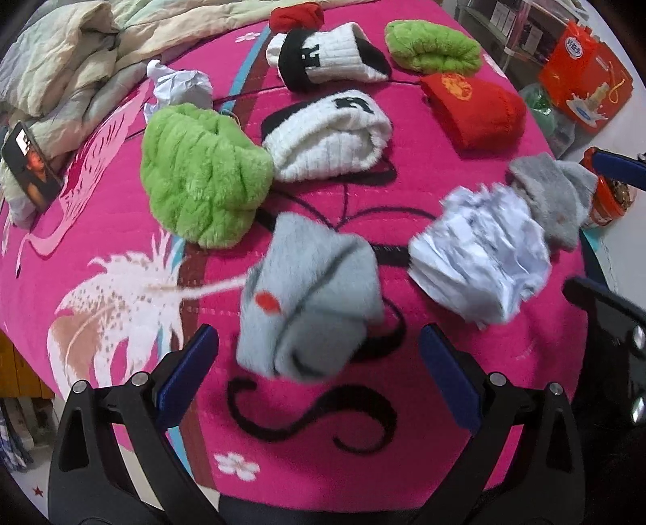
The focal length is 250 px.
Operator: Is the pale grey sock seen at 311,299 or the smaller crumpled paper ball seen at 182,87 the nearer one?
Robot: The pale grey sock
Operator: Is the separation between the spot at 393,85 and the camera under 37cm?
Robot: Yep
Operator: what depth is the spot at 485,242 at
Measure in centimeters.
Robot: 7.9cm
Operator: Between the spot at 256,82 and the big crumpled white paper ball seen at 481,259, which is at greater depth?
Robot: The spot at 256,82
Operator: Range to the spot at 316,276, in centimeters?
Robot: 9.4cm
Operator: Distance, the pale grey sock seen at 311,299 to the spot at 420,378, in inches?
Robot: 3.0in
